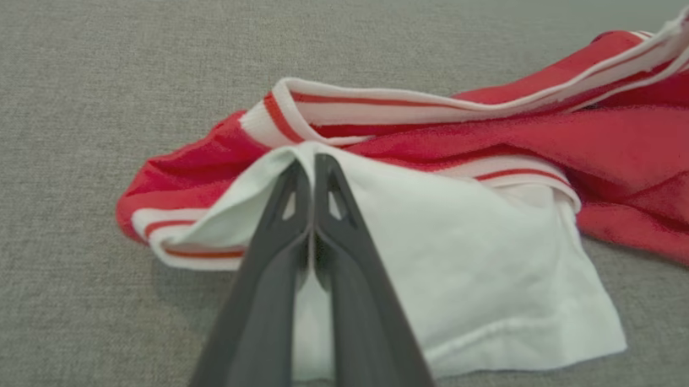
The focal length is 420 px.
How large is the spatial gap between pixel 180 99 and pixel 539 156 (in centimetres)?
15.2

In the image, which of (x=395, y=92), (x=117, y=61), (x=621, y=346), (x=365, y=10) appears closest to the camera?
(x=395, y=92)

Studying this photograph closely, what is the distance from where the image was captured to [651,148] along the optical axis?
6.51 inches

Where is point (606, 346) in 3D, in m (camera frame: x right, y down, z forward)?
(0.089, 0.052, 0.155)

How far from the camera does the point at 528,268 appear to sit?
0.429ft

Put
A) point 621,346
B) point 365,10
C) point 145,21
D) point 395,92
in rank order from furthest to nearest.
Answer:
1. point 365,10
2. point 145,21
3. point 621,346
4. point 395,92

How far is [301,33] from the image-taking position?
0.771ft

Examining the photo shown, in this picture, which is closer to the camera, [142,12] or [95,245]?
[95,245]

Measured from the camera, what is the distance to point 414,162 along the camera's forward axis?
6.03 inches

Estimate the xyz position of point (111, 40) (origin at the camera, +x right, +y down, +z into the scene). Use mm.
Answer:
(-123, -81, 197)

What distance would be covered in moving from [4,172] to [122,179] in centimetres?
4.5

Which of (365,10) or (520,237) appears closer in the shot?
(520,237)

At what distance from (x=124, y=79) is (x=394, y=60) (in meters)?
0.147

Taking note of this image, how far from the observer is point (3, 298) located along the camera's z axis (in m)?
0.122

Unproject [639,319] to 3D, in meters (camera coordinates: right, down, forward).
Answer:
(0.111, 0.047, 0.170)

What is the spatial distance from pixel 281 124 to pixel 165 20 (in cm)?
15.3

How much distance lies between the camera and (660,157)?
0.166 meters

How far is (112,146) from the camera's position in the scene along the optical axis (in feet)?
0.524

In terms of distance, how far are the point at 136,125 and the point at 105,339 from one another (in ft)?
0.291

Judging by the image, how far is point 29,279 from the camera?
0.126m

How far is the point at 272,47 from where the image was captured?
220 mm

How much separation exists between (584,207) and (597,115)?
39mm

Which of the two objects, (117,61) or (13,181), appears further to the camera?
(117,61)
